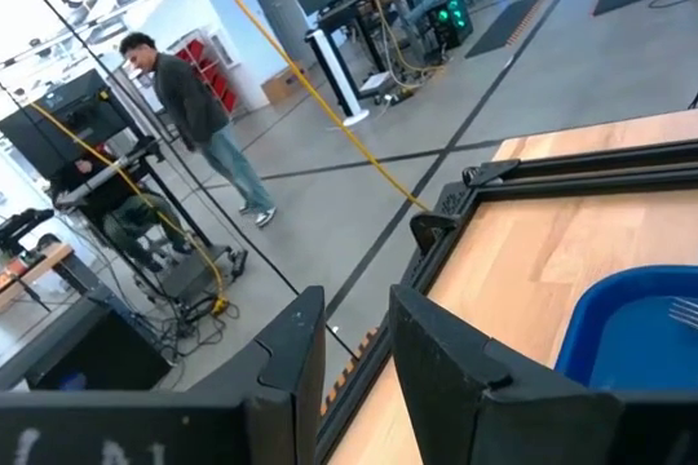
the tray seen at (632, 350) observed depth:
34.6 centimetres
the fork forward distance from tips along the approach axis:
20.3 centimetres
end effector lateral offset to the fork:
30.1 centimetres right
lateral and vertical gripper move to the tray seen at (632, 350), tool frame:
25.2 centimetres right; 15.3 centimetres down
